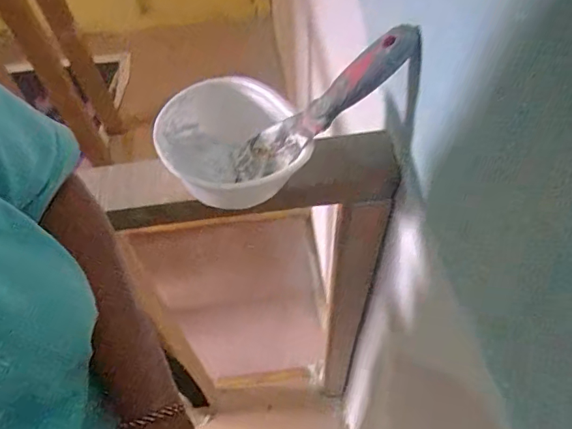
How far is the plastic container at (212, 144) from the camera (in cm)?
43.4
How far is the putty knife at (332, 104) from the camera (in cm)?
39.5
